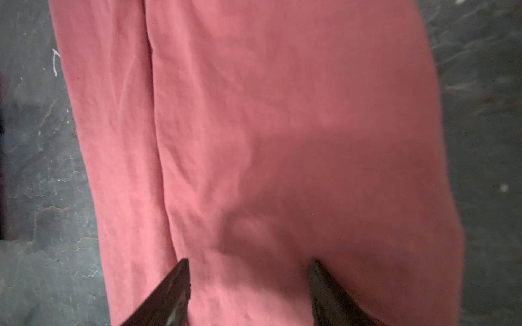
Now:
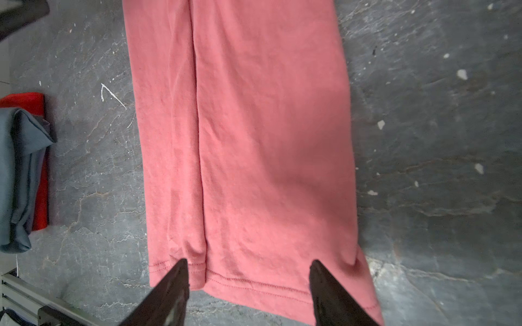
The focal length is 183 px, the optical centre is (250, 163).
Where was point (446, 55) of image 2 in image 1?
out of view
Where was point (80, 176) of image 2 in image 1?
[33, 181]
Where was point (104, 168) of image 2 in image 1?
[62, 173]
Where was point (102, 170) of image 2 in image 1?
[59, 176]
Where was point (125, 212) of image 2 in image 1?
[91, 237]
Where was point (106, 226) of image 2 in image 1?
[68, 253]
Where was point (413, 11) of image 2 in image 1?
out of view
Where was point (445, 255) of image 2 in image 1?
out of view
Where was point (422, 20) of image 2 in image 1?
out of view
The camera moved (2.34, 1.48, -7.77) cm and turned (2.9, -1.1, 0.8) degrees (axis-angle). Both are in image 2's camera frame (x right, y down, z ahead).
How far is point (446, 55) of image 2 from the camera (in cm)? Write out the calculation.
Same point in image 1: out of view, so can't triangulate
Depth ≈ 11.9 cm
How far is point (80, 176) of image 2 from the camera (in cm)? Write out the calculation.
Same point in image 1: (33, 181)
Lens distortion: small
With the camera's turn undone = (33, 181) rotated by (-2.9, 1.1, -0.8) degrees = (40, 193)
Shift in x = 40 − 80 = -40 px
Pixels from centre = 40 − 250 = -210 px
Depth = (focal length × move right − pixels from centre × move ahead) / shift = (183 × 2.34 − (-210) × (-7.77)) / (-40) = (428.22 − 1631.7) / (-40) = -1203.48 / (-40) = 30.1 cm
